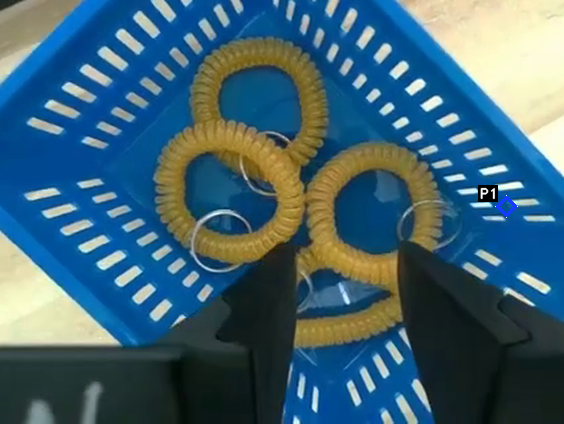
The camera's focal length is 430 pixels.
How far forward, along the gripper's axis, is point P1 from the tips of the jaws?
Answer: approx. 3.3 cm
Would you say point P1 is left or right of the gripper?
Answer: right
